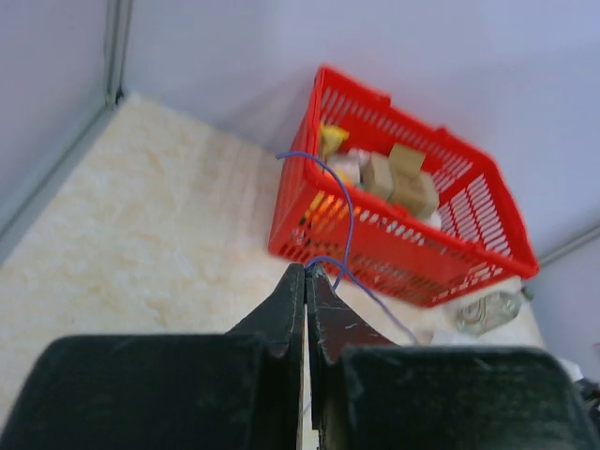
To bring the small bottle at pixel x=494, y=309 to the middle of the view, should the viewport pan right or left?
right
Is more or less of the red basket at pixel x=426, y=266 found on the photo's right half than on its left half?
more
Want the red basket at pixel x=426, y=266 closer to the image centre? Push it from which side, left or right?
right
